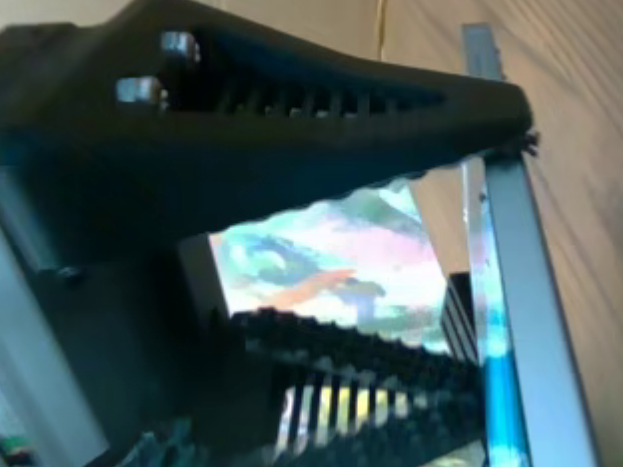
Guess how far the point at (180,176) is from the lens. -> It's 0.090 m away.
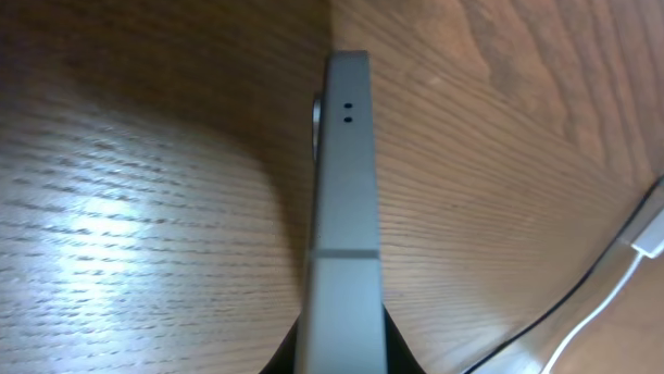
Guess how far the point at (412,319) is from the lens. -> It's 0.219 m away.
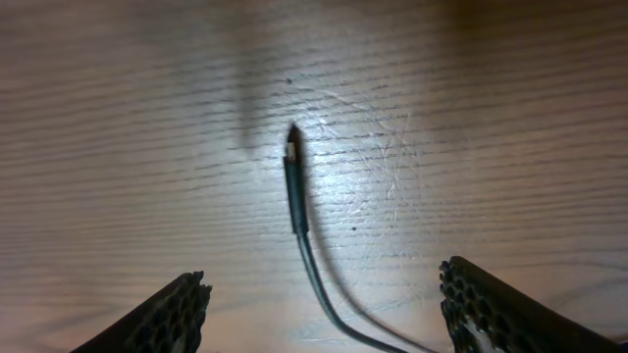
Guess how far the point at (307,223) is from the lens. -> It's 0.138 m away.
